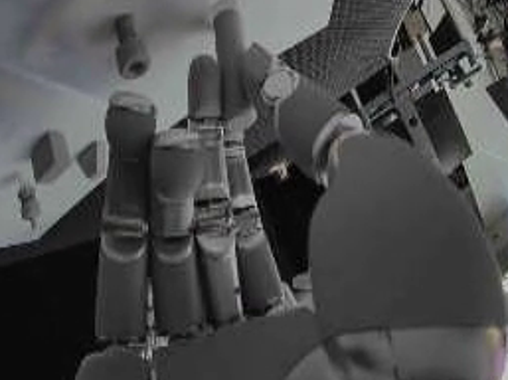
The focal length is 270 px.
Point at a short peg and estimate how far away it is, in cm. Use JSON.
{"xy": [131, 46], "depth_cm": 8.7}
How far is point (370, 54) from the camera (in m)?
0.418
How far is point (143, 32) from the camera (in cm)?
10.6
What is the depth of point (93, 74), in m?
0.106
